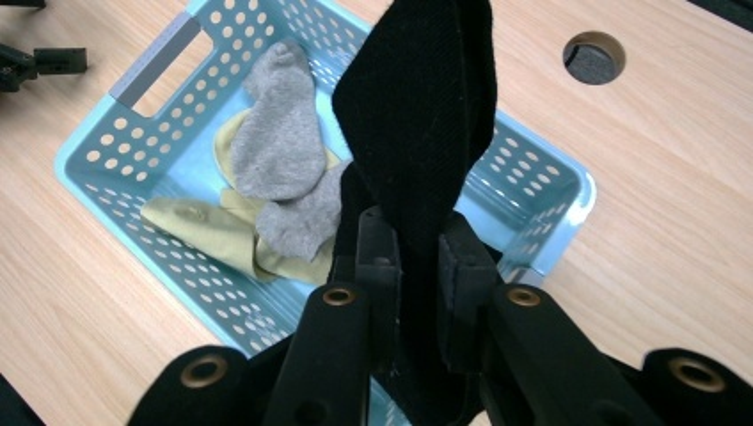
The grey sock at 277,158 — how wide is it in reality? 6.2 cm
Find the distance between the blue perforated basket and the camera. 30.0 cm
